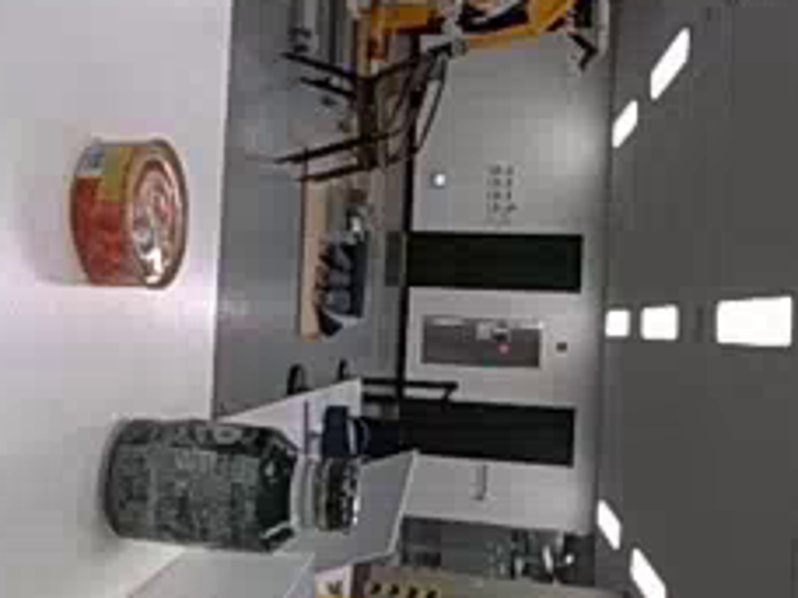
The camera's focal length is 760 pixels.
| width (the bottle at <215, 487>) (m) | 0.06 |
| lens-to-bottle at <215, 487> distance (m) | 0.39 |
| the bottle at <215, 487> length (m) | 0.13 |
